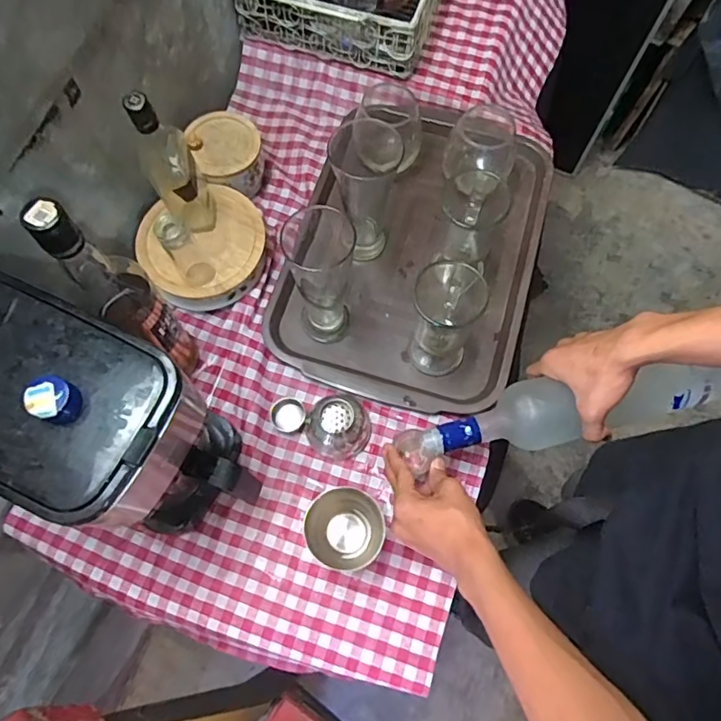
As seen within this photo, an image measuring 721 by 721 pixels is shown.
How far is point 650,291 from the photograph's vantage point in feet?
4.623

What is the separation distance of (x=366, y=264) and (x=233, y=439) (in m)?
0.277

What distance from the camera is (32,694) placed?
2.350 ft

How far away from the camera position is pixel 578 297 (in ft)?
4.643

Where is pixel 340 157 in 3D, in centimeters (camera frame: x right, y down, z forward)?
(-2.6, -26.5, 69.2)

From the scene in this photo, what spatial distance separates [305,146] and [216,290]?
0.263 m

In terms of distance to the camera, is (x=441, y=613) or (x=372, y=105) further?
(x=372, y=105)

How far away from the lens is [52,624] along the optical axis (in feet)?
2.416

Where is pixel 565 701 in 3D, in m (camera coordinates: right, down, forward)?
(0.129, 0.214, 0.333)

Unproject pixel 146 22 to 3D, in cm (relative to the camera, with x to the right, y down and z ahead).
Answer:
(-23.5, -37.2, 58.3)

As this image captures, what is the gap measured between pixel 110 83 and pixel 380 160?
0.327 m

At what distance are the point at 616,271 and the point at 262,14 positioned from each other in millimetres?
1116

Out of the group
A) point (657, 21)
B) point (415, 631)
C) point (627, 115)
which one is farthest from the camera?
point (627, 115)

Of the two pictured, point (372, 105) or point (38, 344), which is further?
point (372, 105)

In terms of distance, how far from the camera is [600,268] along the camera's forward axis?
1439mm

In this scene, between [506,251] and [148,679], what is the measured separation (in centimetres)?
114.5

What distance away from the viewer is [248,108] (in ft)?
2.520

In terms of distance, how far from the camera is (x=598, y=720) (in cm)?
31.7

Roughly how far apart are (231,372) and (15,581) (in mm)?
355

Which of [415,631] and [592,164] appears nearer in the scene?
[415,631]

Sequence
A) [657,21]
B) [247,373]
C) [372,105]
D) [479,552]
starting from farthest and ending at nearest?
[657,21] > [372,105] > [247,373] > [479,552]

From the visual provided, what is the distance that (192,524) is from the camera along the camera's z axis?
576 mm

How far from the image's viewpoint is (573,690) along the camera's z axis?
0.335 meters
